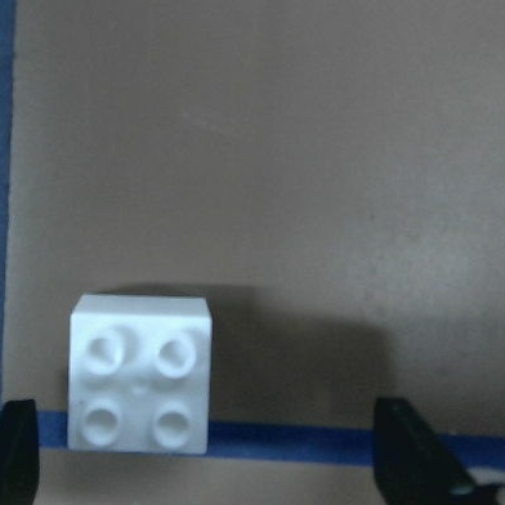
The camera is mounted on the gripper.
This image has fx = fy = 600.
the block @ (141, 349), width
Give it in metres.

about 0.033 m

